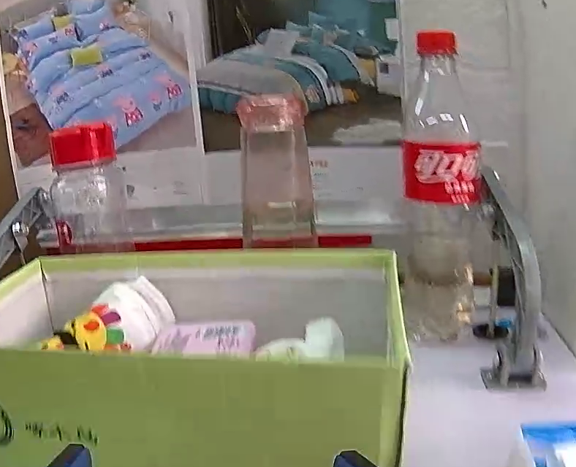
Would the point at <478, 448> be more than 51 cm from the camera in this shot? No
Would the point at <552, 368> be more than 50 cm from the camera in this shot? No
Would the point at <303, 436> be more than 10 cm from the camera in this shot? Yes
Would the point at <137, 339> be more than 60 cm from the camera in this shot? No
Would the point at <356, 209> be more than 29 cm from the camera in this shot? Yes
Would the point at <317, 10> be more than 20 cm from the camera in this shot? Yes
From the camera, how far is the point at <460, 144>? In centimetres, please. 37.2
